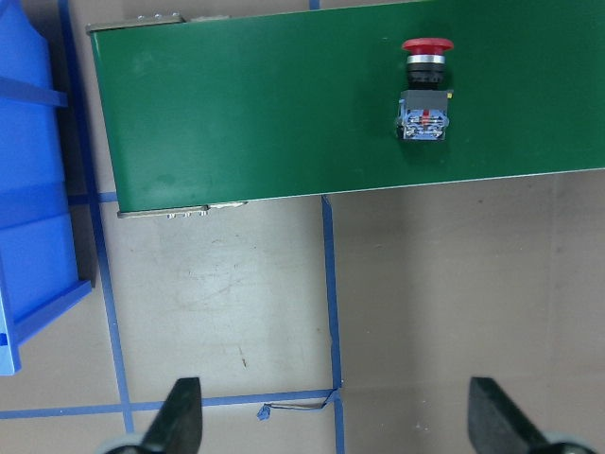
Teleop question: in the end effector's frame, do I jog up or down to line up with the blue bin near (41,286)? In the end effector's frame, pointing straight at the blue bin near (41,286) requires the gripper to move down.
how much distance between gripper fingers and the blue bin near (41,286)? Straight-line range from the fingertips to the blue bin: 341 millimetres.
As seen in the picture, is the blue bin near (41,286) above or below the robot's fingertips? The blue bin near (41,286) appears above the robot's fingertips in the picture.
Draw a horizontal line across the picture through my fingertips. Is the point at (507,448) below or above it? In the picture, the point at (507,448) is below the fingertips.
